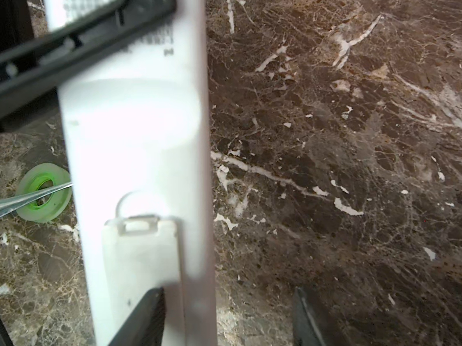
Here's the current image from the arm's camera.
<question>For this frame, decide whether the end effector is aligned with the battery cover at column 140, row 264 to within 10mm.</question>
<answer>no</answer>
